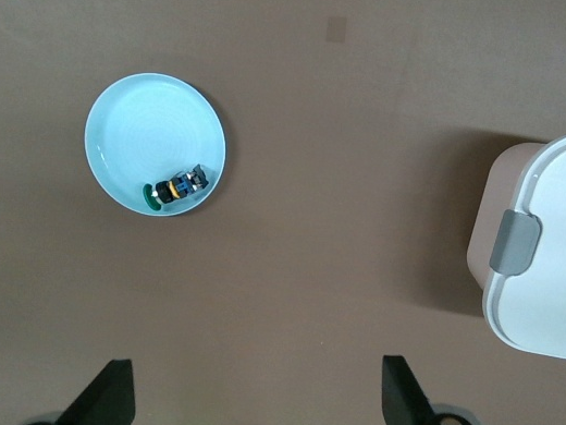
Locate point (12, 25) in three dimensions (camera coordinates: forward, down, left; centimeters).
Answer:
(52.9, -23.6, 34.2)

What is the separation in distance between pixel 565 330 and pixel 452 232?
178 mm

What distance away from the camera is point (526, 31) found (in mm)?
497

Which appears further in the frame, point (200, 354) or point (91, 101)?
point (200, 354)

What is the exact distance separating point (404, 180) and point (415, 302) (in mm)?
179

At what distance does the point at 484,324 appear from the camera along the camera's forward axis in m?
0.604

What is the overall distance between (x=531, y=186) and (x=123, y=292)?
0.542m

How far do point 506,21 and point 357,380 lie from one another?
20.83 inches

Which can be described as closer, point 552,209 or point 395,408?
point 395,408

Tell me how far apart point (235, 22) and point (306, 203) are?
0.245 meters

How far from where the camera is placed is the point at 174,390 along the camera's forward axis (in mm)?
665

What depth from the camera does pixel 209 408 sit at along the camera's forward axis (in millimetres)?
670

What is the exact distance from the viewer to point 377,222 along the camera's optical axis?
1.878 feet

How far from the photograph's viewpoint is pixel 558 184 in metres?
0.395

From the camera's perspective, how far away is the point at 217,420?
2.216 ft

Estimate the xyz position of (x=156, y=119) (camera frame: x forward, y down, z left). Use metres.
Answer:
(0.549, -0.122, 0.165)

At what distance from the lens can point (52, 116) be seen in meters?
0.557

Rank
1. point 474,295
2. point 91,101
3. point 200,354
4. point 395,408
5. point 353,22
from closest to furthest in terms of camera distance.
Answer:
point 395,408
point 353,22
point 91,101
point 474,295
point 200,354

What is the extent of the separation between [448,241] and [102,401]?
20.82 inches

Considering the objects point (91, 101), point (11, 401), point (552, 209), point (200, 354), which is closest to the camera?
point (552, 209)

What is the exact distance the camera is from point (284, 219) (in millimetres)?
578

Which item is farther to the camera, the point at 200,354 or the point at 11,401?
the point at 11,401

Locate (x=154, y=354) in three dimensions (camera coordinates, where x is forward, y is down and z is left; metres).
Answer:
(0.649, 0.217, 0.197)
